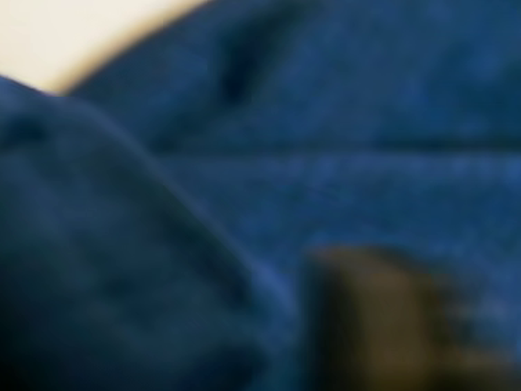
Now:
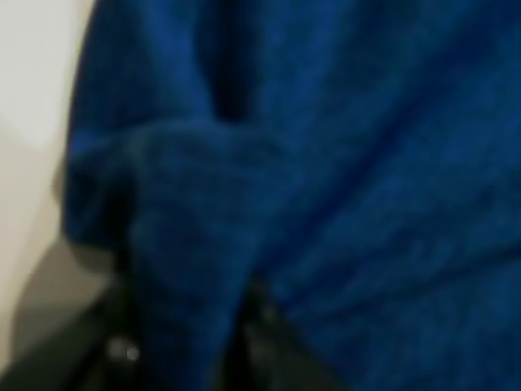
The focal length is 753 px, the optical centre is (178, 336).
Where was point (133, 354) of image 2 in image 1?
on the gripper
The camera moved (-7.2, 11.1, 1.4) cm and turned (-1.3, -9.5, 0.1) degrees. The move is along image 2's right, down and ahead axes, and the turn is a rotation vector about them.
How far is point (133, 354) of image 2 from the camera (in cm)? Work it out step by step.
Match in image 1: it moves with the camera, so can't triangulate
Depth by eye ≈ 10.1 cm
